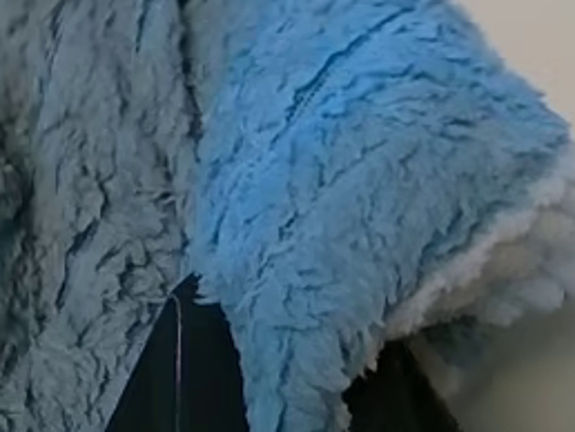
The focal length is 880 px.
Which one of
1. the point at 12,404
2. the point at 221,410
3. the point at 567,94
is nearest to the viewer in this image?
the point at 221,410

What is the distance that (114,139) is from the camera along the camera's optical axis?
124mm

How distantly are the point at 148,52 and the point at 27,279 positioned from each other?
37 mm

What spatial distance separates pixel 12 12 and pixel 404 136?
65mm

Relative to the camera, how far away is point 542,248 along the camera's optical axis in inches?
4.16

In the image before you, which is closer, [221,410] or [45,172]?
[221,410]

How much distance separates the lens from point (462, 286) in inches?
3.99

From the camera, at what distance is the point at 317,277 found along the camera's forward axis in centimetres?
9.5

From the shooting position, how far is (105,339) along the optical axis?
0.388 ft

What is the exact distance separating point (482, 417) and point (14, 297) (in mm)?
70

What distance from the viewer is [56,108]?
12.6 centimetres

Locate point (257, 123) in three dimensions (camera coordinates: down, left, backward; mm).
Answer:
(-12, 4, -113)

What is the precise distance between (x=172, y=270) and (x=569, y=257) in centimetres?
5.0

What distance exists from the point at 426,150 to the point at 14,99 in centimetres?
6.2

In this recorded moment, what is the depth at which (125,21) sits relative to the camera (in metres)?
0.128

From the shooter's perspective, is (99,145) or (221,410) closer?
(221,410)

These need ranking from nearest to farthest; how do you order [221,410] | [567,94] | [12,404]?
[221,410] < [12,404] < [567,94]

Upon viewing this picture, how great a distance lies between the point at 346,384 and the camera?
9.0cm

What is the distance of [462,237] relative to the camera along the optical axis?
98 millimetres

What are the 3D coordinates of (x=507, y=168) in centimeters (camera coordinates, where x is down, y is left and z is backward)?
(-0.5, -2.4, -10.1)

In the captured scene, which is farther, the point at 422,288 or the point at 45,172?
the point at 45,172

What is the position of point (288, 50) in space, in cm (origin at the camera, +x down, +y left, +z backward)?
(-2.2, 0.0, -11.6)

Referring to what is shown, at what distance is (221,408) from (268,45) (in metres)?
0.052
